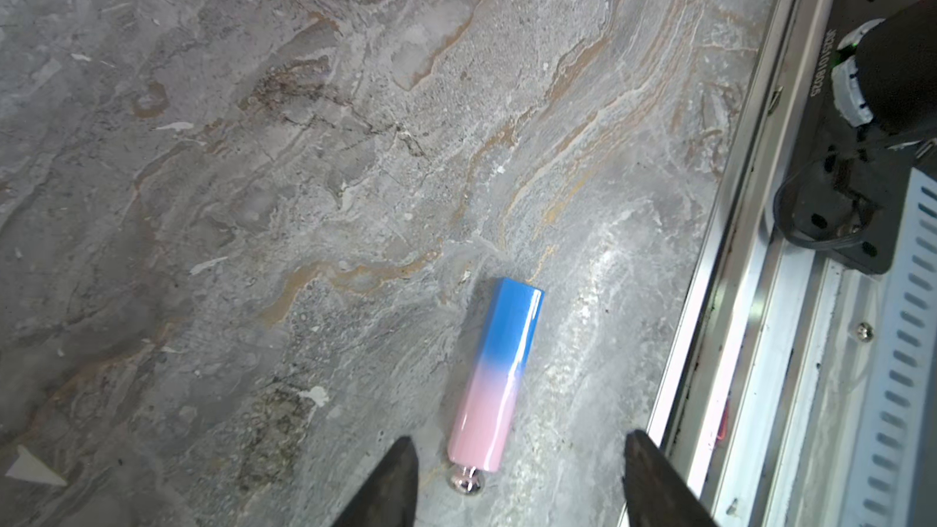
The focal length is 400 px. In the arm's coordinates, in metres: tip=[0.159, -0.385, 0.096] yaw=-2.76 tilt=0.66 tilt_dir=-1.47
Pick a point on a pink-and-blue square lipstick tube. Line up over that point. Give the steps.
Pink-and-blue square lipstick tube: at (482, 424)
Going straight down, the gripper lands at: (489, 390)
Error right in the image: about -0.002 m
Error up in the image: about -0.011 m
Image right, in the arm's axes = (cos(yaw), sin(yaw)) = (cos(-2.76), sin(-2.76)) = (-0.928, -0.372)
Image up, in the arm's axes = (-sin(yaw), cos(yaw)) = (0.372, -0.928)
Move = error right * image right + error up * image up = -0.002 * (-0.928, -0.372) + (-0.011) * (0.372, -0.928) = (-0.002, 0.011) m
New position = tip + move = (0.159, -0.385) + (-0.002, 0.011) = (0.157, -0.374) m
Distance to move = sqrt((-0.002)^2 + 0.011^2) = 0.011 m
Lined up before the move (within 0.02 m)? 0.011 < 0.02, so yes
